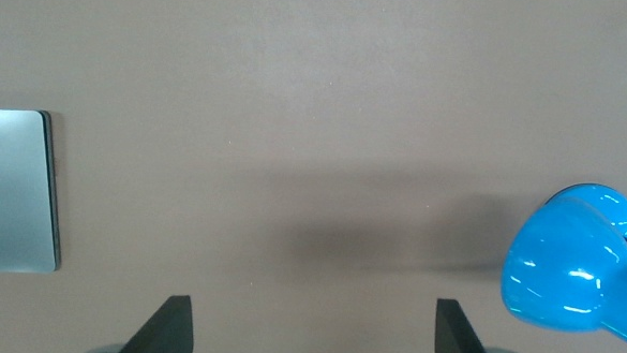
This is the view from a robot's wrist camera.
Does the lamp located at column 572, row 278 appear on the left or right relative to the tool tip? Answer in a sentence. To center on the lamp located at column 572, row 278, the arm must translate right.
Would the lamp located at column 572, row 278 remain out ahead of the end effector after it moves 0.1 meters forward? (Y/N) Y
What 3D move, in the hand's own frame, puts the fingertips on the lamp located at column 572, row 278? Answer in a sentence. Using the gripper's own axes, the move from the fingertips to the lamp located at column 572, row 278 is 0.183 meters to the right, 0.048 meters down and 0.139 meters forward.
